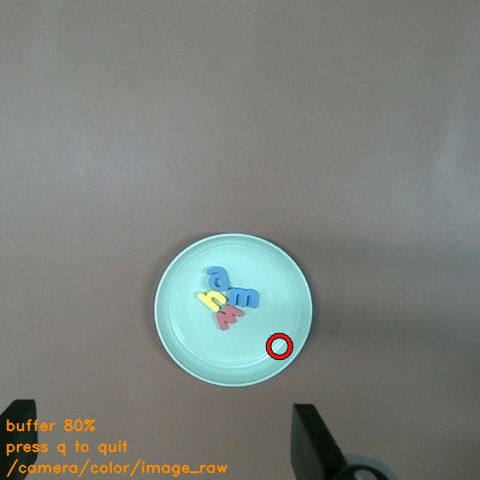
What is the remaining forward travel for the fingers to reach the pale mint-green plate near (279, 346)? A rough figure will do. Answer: Approximately 40 cm.
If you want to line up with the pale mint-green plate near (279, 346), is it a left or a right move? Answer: Pretty sure it's right.
